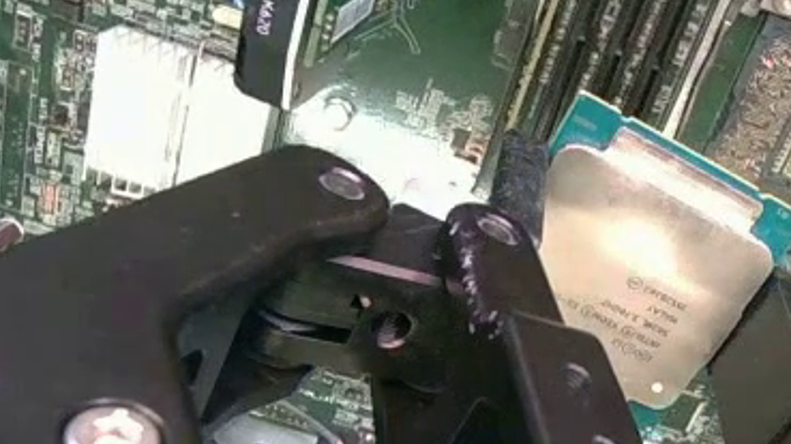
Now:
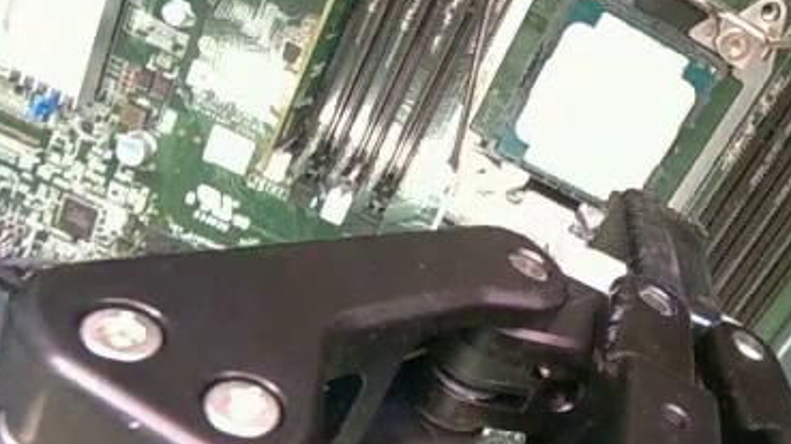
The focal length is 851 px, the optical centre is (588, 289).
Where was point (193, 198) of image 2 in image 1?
hidden
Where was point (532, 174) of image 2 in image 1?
hidden
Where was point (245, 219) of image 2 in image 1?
hidden
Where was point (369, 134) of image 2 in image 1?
hidden
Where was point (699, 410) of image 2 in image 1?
on the gripper
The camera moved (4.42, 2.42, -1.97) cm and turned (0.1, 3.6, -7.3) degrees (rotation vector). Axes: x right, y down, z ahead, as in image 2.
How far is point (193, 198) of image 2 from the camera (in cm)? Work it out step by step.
Same point in image 1: hidden, so can't triangulate
Depth ≈ 27.1 cm
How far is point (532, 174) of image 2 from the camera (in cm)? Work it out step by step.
Same point in image 1: hidden, so can't triangulate
Depth ≈ 26.3 cm
